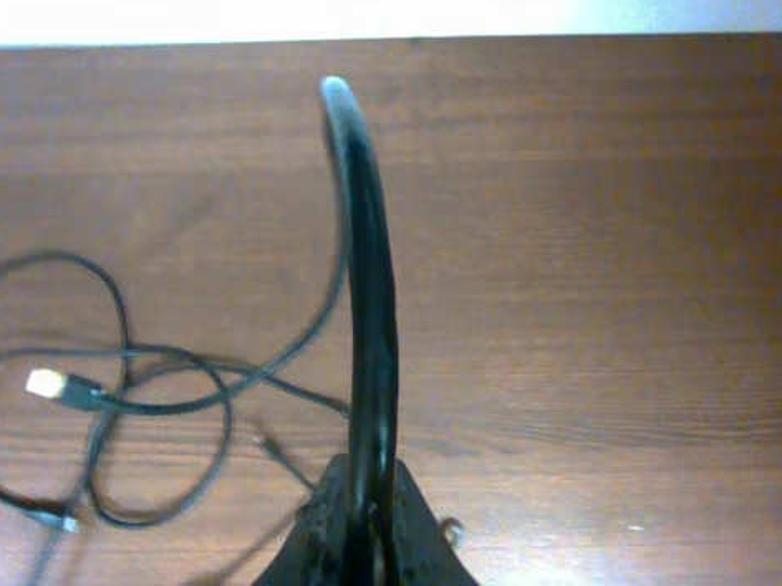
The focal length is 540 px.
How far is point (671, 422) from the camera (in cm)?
46.4
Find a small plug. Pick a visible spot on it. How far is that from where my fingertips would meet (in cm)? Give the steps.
Where the fingertips would meet: at (373, 484), depth: about 9.5 cm
Small plug: at (57, 386), depth: about 46.5 cm
Ahead = object depth - fingertip depth = 46.5 - 9.5 = 37.0 cm
Right of the fingertips: about -27.7 cm
Down from the fingertips: about 5.2 cm
Distance = sqrt(ahead^2 + right^2 + down^2) = sqrt(37.0^2 + (-27.7)^2 + 5.2^2) = 46.5 cm
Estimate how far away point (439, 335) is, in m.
0.482
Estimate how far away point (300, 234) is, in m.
0.507
